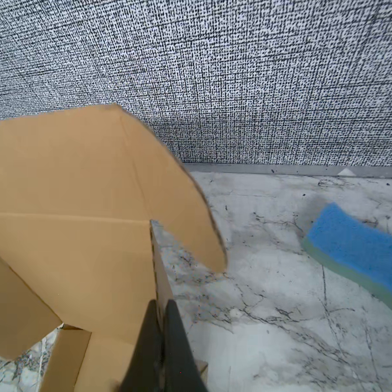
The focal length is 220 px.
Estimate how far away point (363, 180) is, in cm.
31.4
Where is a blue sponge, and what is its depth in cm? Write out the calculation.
Pixel: (369, 258)
Edge pixels: (357, 282), (388, 234)
Span in the image = sqrt((388 - 357)**2 + (282 - 234)**2) = 57 px
True span ~ 6.0 cm
Distance from the camera = focal length * true span / span in the image = 220 * 6.0 / 57 = 23.2 cm
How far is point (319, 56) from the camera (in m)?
0.261
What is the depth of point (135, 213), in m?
0.091
